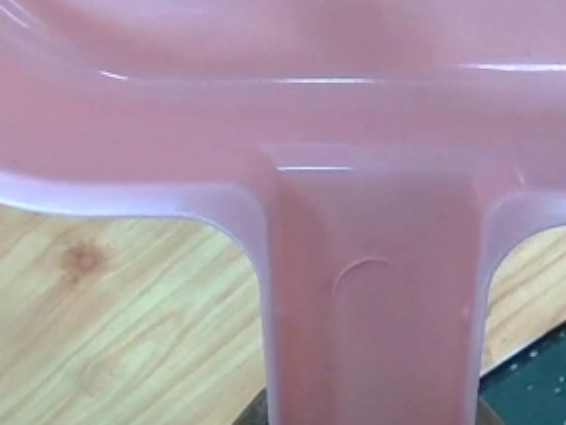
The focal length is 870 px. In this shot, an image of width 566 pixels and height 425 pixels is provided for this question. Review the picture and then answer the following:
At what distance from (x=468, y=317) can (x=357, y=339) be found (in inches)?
0.53

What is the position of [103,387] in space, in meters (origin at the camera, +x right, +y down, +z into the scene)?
(-0.063, 0.063, 0.316)

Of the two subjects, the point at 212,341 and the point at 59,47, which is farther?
the point at 212,341

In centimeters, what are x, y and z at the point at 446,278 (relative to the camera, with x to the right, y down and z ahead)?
(1.9, 0.8, 10.2)

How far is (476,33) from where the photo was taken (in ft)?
0.391

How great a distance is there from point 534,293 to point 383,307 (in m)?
0.175

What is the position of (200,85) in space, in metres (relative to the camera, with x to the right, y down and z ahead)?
(-0.011, -0.017, 0.125)

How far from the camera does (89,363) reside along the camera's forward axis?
31.3cm

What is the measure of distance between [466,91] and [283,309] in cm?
4.0

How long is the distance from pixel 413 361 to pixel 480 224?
1.8 centimetres

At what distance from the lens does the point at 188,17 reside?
12.4 centimetres

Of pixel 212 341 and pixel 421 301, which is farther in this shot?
pixel 212 341

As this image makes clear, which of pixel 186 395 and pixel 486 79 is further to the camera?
pixel 186 395

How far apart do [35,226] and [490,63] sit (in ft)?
0.680

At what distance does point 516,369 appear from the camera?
27.5cm

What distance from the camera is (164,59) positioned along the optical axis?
126 mm

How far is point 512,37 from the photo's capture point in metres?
0.118

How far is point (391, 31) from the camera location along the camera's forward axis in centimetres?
12.1

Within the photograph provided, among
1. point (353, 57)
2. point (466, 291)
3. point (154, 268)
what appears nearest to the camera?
point (466, 291)

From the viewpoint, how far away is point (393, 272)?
0.103 metres

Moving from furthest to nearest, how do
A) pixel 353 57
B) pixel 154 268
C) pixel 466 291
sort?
1. pixel 154 268
2. pixel 353 57
3. pixel 466 291

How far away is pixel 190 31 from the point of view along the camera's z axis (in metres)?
0.124

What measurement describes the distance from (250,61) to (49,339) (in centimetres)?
21.2
